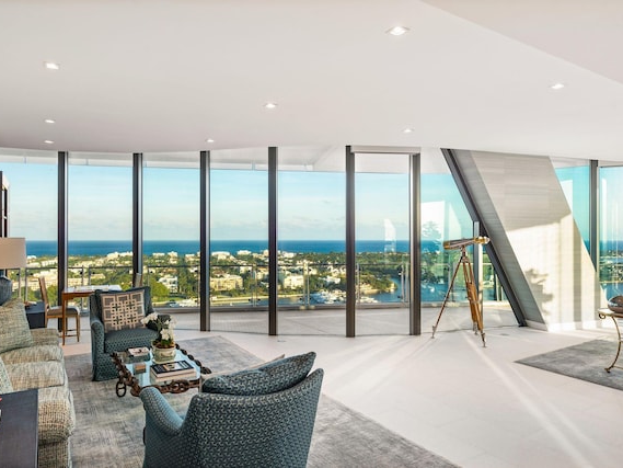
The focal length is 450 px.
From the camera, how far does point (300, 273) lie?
674 cm

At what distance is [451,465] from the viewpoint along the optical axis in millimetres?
2811

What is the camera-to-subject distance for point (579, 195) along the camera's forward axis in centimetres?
785

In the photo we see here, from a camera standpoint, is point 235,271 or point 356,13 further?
point 235,271

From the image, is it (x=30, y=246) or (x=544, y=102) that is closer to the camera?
(x=544, y=102)

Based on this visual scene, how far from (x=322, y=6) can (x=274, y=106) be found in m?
1.97

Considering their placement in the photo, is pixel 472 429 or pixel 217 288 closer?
pixel 472 429

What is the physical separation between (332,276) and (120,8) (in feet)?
16.0

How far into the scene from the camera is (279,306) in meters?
6.70

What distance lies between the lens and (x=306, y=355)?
7.36 ft

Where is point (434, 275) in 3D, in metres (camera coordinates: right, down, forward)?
(1.86, 0.63, 6.81)

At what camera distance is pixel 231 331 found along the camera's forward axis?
680 centimetres

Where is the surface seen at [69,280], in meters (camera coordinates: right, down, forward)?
(-3.88, 0.74, 7.05)

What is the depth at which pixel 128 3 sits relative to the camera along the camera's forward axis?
231cm

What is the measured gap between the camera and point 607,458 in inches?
117

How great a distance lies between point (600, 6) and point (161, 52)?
8.21ft

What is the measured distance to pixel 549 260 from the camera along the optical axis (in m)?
7.09

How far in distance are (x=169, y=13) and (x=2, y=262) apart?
3511mm

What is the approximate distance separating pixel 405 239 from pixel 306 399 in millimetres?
4869

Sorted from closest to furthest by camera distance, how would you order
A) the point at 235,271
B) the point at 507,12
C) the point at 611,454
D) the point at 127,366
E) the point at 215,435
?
the point at 215,435, the point at 507,12, the point at 611,454, the point at 127,366, the point at 235,271

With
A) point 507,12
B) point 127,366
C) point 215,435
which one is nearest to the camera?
point 215,435

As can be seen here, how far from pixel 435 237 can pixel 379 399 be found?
3470 millimetres

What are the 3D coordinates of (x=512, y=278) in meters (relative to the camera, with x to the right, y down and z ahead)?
(3.26, 0.73, 7.29)
